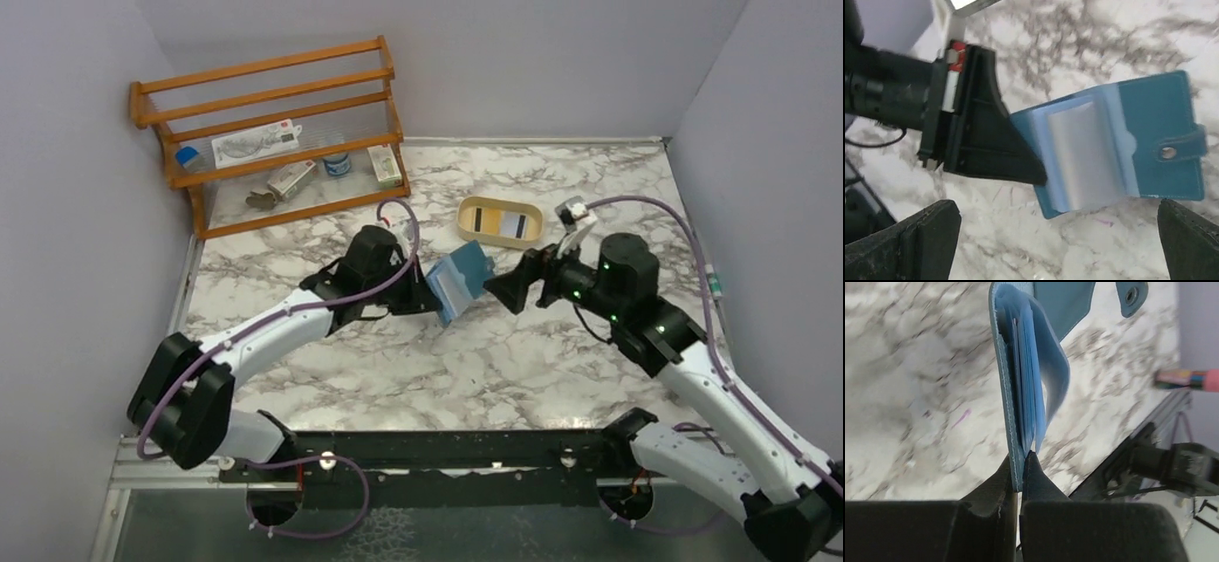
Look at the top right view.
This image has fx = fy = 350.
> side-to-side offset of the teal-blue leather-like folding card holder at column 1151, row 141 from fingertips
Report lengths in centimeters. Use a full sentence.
Seen from the wrist camera, the teal-blue leather-like folding card holder at column 1151, row 141 is offset from the fingertips by 7.2 centimeters right.
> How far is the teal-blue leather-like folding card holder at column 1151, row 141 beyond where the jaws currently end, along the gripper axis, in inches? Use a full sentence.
Ignoring sideways offset, the teal-blue leather-like folding card holder at column 1151, row 141 is ahead of the fingertips along the approach axis by 4.3 inches.
